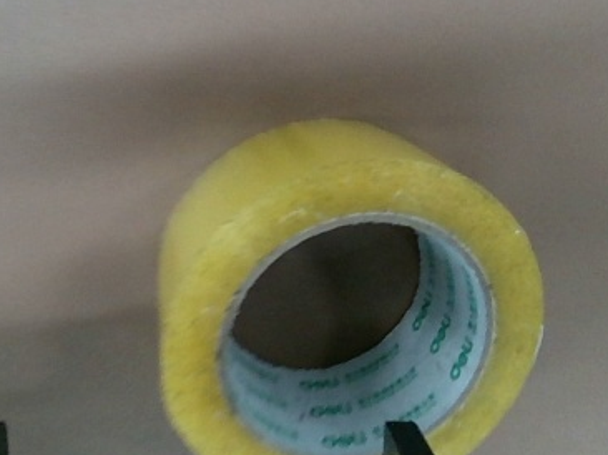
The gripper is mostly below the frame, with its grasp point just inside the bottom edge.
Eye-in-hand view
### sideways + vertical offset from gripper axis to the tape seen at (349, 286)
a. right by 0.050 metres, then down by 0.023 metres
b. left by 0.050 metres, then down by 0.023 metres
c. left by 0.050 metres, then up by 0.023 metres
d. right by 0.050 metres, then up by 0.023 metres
d. right by 0.050 metres, then up by 0.023 metres

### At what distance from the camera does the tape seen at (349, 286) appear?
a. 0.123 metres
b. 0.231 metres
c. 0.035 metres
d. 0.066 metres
b. 0.231 metres

